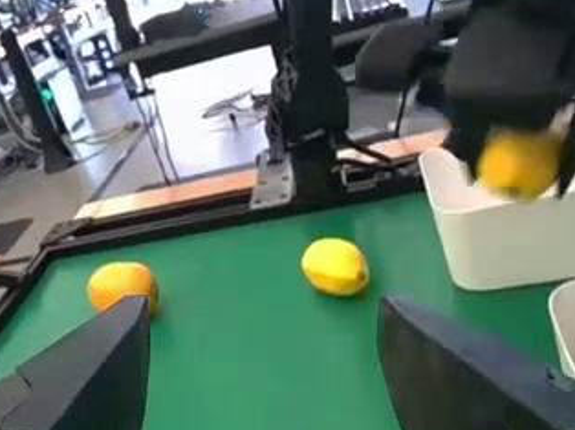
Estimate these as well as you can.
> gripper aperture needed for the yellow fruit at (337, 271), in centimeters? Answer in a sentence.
I'd say 6 cm.
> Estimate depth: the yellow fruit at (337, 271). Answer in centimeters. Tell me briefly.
About 52 cm from the camera.
